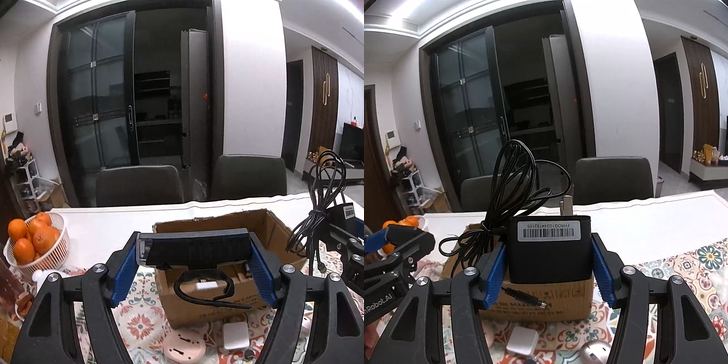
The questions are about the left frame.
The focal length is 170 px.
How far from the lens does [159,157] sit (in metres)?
3.226

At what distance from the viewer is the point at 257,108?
1226mm

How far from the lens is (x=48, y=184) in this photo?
4.215ft

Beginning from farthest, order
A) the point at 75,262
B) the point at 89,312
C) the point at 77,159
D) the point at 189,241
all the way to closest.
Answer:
the point at 77,159 > the point at 75,262 > the point at 189,241 > the point at 89,312

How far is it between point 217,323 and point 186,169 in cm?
154.1

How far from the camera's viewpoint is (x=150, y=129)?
3.068 meters

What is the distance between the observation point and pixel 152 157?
3.276 m

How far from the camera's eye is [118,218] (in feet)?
1.804

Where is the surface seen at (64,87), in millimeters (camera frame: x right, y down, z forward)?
(-1086, -869, 1131)

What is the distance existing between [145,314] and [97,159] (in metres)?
1.489

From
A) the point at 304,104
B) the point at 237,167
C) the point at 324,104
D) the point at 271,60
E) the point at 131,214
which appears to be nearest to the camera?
the point at 131,214

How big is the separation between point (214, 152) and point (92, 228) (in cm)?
116.0

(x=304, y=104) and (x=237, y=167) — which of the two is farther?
(x=304, y=104)

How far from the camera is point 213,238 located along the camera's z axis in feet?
0.306

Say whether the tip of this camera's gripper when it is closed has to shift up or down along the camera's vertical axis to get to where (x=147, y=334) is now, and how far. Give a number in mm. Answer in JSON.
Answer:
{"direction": "down", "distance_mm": 234}

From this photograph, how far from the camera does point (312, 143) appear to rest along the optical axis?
6.866ft

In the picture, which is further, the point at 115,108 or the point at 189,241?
the point at 115,108

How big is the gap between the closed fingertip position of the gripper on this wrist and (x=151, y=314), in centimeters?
26.1

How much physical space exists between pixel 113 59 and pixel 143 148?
215.8cm

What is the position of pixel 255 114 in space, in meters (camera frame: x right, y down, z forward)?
(0.600, -0.562, 1.251)

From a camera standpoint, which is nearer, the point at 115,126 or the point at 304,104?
the point at 115,126

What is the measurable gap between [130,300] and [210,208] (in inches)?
15.49

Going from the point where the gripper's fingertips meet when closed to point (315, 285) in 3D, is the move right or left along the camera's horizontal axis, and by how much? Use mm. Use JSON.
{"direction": "right", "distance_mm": 54}

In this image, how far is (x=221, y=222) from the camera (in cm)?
30.8

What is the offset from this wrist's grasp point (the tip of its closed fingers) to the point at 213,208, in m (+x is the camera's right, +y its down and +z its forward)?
(0.100, 0.052, 0.453)

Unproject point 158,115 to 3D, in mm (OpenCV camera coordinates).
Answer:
(-458, -1271, 3107)

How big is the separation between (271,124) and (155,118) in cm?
235.2
